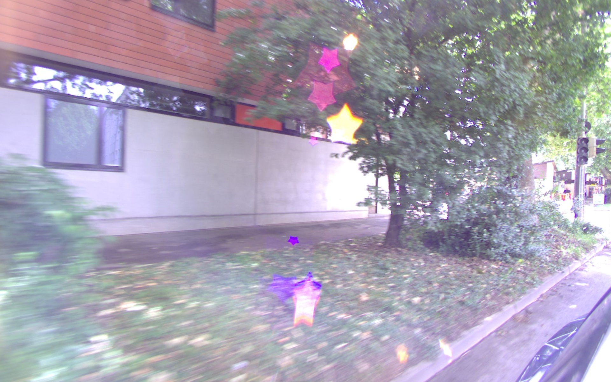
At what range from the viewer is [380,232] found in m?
9.18

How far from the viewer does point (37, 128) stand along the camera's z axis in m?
6.73

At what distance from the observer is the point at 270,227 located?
9933 millimetres

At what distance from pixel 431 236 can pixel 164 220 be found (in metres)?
6.70

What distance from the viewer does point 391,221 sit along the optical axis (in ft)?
23.1

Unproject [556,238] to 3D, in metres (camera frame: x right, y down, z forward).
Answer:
(5.13, 1.00, 6.36)

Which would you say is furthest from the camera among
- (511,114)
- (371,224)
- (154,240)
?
(371,224)

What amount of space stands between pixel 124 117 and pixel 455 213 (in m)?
7.82

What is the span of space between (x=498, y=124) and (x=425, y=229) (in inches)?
99.9

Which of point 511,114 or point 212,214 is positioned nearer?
point 511,114

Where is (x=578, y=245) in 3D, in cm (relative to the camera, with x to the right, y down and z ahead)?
(598, 121, 683)

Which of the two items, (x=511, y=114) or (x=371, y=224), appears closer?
(x=511, y=114)

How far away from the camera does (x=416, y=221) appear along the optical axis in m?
6.65

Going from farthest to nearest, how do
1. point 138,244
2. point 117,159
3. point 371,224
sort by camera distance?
point 371,224 > point 117,159 > point 138,244

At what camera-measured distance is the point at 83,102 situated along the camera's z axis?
288 inches

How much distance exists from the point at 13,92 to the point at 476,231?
10.0 metres

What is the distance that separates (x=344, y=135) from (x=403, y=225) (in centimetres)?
239

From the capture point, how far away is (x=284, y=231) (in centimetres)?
928

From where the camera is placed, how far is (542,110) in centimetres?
478

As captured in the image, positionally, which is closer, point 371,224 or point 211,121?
point 211,121

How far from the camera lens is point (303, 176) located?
1148 centimetres

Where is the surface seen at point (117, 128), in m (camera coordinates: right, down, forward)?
(-4.53, -1.39, 7.80)

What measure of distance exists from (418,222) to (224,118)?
6.23 m
